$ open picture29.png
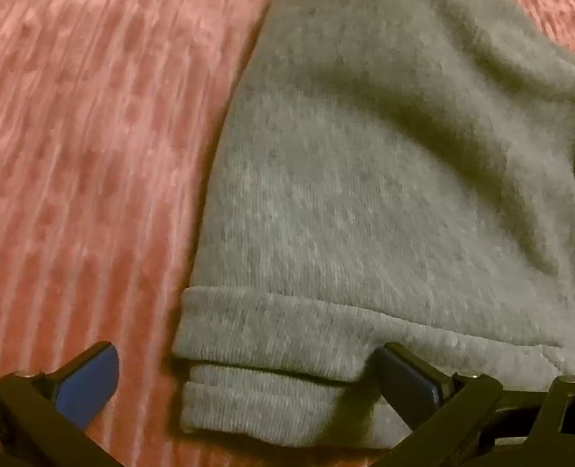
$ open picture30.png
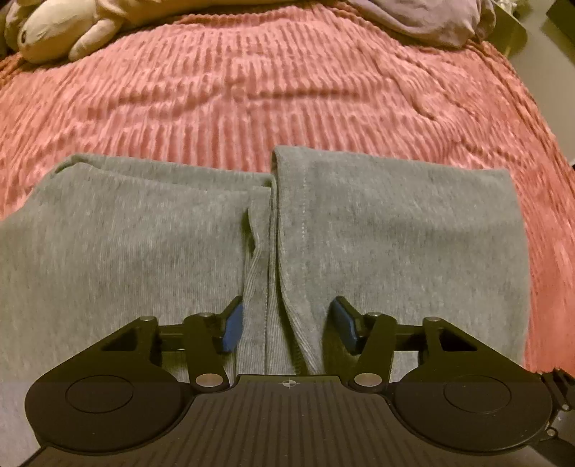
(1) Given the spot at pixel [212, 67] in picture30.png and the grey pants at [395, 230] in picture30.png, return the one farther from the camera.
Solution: Of the pair the spot at pixel [212, 67] in picture30.png and the grey pants at [395, 230] in picture30.png, the one farther out is the spot at pixel [212, 67] in picture30.png.
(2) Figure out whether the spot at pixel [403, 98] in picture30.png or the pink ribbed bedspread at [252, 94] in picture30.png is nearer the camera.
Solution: Of the pink ribbed bedspread at [252, 94] in picture30.png and the spot at pixel [403, 98] in picture30.png, the camera is closer to the pink ribbed bedspread at [252, 94] in picture30.png.
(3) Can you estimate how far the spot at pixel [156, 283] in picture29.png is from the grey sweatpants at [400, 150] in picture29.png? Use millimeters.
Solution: distance from the grey sweatpants at [400, 150] in picture29.png to the spot at pixel [156, 283] in picture29.png is roughly 114 mm
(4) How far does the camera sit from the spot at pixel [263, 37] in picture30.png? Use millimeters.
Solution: Measured from the camera, the spot at pixel [263, 37] in picture30.png is 287 mm away.
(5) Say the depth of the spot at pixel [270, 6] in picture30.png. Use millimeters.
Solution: Judging by eye, the spot at pixel [270, 6] in picture30.png is 331 mm from the camera.
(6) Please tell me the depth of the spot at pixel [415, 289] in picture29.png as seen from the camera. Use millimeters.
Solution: The distance between the lens and the spot at pixel [415, 289] in picture29.png is 163 mm.
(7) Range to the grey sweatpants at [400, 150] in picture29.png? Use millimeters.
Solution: The grey sweatpants at [400, 150] in picture29.png has a depth from the camera of 184 mm.
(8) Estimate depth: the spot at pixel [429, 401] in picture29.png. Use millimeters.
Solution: The depth of the spot at pixel [429, 401] in picture29.png is 105 mm.
